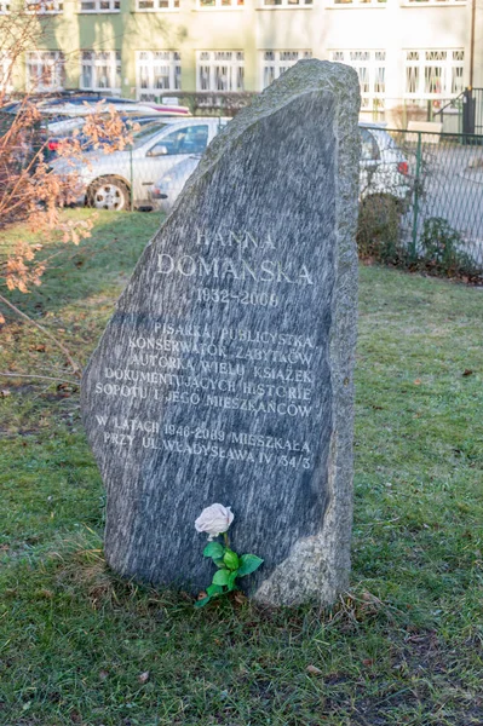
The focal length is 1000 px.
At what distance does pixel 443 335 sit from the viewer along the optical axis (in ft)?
29.5

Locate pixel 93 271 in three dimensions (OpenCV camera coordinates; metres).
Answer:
(-1.69, -1.05, 11.44)

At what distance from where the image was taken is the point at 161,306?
4.04 m

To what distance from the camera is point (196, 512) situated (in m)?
4.10

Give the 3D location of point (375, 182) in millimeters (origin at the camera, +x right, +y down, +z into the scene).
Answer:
(1687, -2272, 12547)

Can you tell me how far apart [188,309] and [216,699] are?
1492 mm

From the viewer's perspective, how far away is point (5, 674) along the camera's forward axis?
367 centimetres

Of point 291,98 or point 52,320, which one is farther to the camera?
point 52,320

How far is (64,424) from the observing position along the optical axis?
21.7 ft

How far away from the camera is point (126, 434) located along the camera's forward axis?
4.15 m

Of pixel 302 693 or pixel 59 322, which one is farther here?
pixel 59 322

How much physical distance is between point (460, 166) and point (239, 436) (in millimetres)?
10301

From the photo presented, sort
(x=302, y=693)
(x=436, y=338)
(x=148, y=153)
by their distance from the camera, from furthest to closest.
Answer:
1. (x=148, y=153)
2. (x=436, y=338)
3. (x=302, y=693)

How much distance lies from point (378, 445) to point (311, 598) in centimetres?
225

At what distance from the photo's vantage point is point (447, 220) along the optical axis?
12.4 metres

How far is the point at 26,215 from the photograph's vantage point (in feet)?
27.2

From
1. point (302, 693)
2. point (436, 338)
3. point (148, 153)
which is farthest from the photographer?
point (148, 153)

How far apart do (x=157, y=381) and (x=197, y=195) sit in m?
0.77

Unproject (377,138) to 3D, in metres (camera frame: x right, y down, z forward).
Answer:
(1.80, -2.98, 13.27)

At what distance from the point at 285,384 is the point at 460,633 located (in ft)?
3.94

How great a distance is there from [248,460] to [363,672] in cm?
92

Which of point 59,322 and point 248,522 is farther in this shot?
point 59,322

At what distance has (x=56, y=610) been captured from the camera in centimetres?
407
